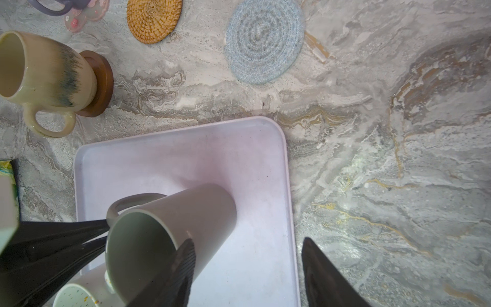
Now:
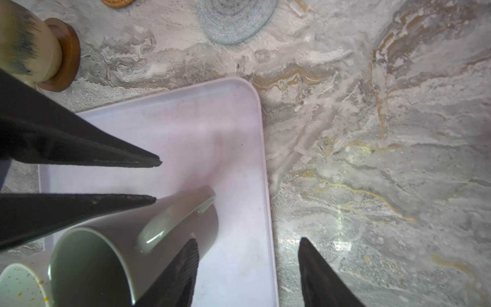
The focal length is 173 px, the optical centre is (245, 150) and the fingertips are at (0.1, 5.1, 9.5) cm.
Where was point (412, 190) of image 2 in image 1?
[427, 226]
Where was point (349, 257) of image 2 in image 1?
[367, 284]
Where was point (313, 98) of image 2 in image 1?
[334, 137]
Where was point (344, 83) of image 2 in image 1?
[364, 125]
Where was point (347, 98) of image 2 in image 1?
[366, 139]
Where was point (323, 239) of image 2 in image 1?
[343, 266]
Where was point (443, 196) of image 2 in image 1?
[456, 233]
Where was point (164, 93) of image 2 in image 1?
[194, 127]
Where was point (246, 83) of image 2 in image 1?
[271, 121]
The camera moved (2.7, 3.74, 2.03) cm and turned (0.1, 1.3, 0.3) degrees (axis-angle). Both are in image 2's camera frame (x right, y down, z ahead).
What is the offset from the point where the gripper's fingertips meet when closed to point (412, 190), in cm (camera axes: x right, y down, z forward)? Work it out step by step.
In image 1: (427, 226)
Lens distortion: small, but non-square pixels can throw off triangulation
Depth: about 15.9 cm
Right of the camera: about 15.4 cm
Down from the camera: about 3.4 cm
Offset = (right, down, depth) - fingertips = (15.4, 3.4, 15.9) - (0.1, 5.1, 9.5) = (15.3, -1.7, 6.4) cm
If I closed now, would that point be between the fingertips? no
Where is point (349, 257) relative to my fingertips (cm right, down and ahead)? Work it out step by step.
In image 1: (367, 284)
Lens distortion: small, but non-square pixels can throw off triangulation
Depth: about 17.4 cm
Right of the camera: about 10.5 cm
Down from the camera: about 10.1 cm
Offset = (right, down, depth) - fingertips = (10.5, 10.1, 17.4) - (0.1, 5.1, 9.5) = (10.4, 5.0, 7.9) cm
If I closed now, would that point be between the fingertips? no
